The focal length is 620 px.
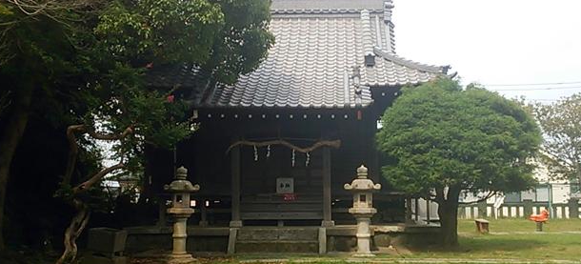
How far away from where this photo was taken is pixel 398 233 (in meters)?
14.6

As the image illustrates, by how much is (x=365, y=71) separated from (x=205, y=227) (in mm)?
5878

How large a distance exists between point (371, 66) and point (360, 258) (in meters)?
6.21

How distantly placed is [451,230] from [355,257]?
2768 millimetres

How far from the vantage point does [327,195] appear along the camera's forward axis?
48.9ft

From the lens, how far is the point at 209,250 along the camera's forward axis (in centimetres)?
1469

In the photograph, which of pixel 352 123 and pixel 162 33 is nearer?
pixel 162 33

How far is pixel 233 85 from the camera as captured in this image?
601 inches

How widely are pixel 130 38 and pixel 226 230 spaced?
18.1 ft

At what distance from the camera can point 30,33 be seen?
384 inches

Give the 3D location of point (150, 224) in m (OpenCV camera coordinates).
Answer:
(-3.64, 2.40, 16.38)

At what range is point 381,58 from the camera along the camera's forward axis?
17.5 m

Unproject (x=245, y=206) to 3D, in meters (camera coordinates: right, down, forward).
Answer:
(-1.11, 1.84, 15.53)

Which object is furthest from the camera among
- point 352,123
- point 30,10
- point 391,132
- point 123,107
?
point 352,123

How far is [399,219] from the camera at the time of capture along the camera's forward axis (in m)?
16.3

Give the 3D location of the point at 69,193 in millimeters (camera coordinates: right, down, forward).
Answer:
(-3558, 996, 10232)

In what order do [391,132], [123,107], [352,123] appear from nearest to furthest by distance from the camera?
[123,107] < [391,132] < [352,123]

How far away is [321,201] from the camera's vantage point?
1562cm

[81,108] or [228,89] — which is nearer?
[81,108]

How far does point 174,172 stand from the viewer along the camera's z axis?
654 inches

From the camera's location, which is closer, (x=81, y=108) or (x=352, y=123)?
(x=81, y=108)

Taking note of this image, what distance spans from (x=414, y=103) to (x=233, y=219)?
5073 millimetres

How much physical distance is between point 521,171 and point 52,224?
10574mm
